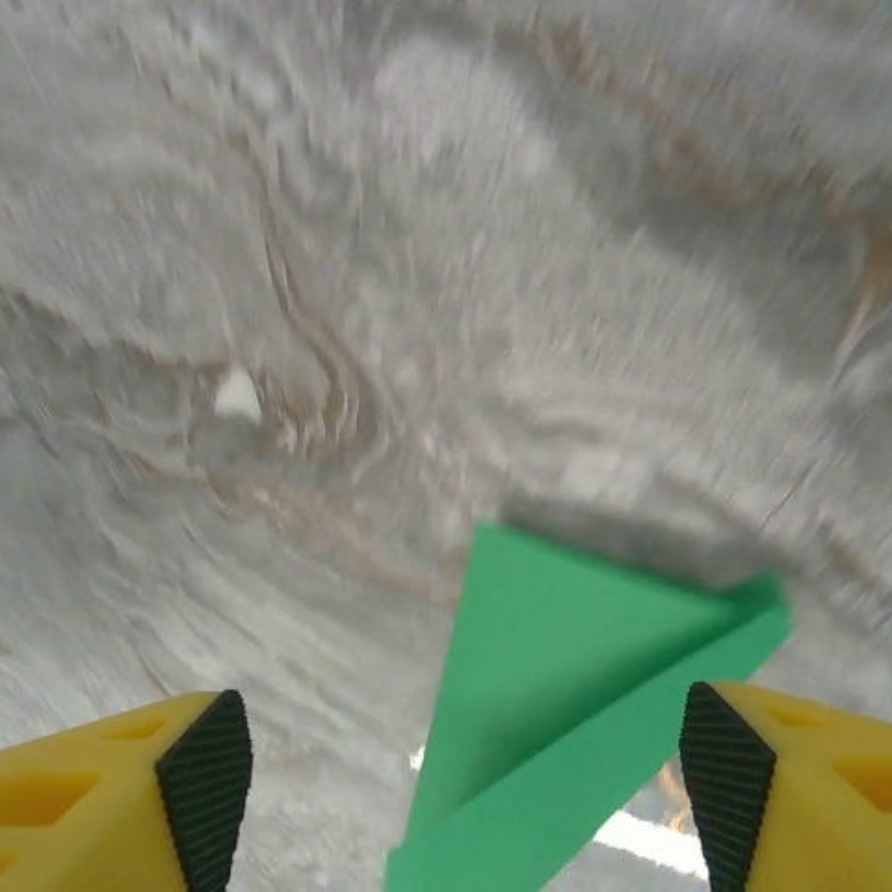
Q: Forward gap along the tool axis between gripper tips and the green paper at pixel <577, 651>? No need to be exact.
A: 0.08 m
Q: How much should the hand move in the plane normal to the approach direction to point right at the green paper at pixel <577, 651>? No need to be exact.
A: right 0.03 m, then down 0.06 m
